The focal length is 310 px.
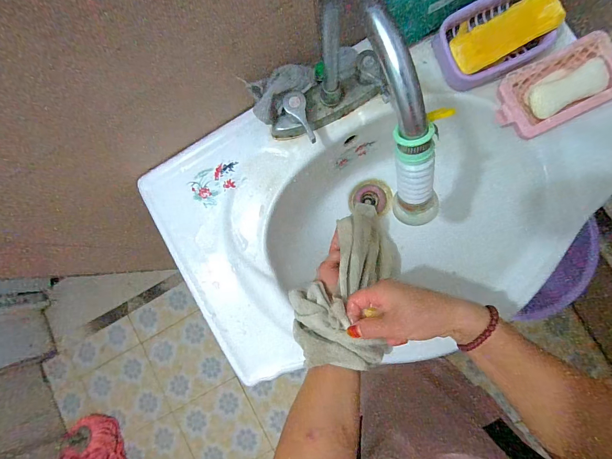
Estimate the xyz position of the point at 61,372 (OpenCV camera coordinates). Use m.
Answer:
(-0.921, 0.537, 1.150)

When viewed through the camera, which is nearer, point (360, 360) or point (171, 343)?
point (360, 360)

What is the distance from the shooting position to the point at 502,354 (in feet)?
0.914

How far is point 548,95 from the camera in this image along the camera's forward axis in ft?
1.245

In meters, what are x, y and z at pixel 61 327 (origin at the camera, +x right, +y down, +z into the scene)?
(-0.940, 0.376, 1.176)

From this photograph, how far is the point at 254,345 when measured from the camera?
1.368 feet

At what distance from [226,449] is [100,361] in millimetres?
591

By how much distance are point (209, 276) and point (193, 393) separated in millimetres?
1000

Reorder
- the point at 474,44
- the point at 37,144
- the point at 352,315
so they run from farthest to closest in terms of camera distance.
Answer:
the point at 37,144 → the point at 474,44 → the point at 352,315

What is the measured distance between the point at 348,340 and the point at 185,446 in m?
1.147

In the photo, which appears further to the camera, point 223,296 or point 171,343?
point 171,343

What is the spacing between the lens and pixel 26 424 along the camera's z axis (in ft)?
3.495

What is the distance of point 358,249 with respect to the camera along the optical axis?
0.415 metres

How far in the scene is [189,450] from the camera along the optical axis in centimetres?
113.1

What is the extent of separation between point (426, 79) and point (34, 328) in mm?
1466

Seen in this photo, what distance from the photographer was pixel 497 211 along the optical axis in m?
0.445

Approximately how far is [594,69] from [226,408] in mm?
1329

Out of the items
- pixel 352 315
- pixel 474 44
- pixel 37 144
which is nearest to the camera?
pixel 352 315

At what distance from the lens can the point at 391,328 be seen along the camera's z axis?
30.1 cm

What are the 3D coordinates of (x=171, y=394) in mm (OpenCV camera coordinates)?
(-516, 630, 1169)

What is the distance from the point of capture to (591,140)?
0.382 metres

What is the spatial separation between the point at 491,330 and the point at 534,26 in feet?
1.140

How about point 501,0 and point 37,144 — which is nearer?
point 501,0
